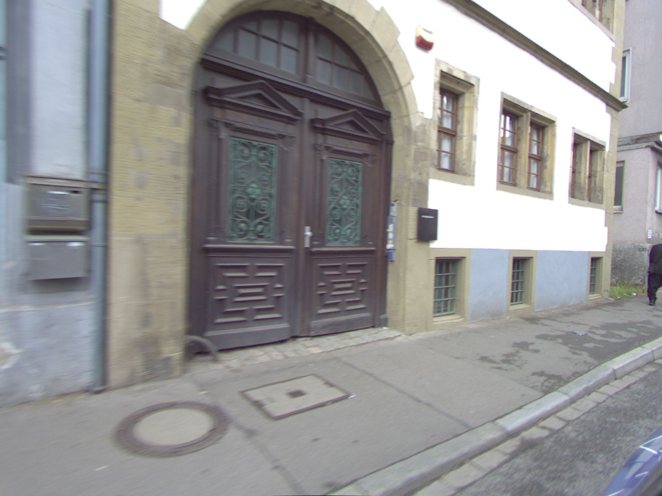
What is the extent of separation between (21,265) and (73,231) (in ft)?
1.35

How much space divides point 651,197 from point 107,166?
1406 cm

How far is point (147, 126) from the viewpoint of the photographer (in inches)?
132

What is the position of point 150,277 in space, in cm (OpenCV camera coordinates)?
(-153, 24, 346)

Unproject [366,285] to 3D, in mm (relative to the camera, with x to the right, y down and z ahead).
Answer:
(478, 482, 5488)

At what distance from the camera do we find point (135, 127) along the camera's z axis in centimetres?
330

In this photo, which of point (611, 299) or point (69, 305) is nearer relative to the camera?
point (69, 305)

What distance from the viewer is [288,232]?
15.2 ft

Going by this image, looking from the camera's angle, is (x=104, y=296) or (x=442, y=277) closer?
(x=104, y=296)

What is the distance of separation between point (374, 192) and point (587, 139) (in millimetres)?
6488

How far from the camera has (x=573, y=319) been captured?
7.16 metres

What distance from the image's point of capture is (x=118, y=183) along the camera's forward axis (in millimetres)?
3253

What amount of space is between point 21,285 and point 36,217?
503mm

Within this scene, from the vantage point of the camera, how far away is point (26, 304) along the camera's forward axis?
297cm

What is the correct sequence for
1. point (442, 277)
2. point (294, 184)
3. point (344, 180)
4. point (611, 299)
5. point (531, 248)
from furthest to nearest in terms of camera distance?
point (611, 299)
point (531, 248)
point (442, 277)
point (344, 180)
point (294, 184)

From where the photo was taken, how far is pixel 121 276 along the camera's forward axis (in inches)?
129

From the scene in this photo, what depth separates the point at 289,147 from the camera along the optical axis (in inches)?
181

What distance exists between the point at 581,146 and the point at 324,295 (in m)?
7.53

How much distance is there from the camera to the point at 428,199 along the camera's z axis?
569 centimetres

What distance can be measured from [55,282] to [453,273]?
17.2 feet

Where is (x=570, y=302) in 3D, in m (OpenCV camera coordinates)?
(5.01, 1.11, 8.73)

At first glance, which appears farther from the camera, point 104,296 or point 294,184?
point 294,184

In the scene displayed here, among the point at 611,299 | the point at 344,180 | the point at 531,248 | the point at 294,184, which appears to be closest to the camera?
the point at 294,184
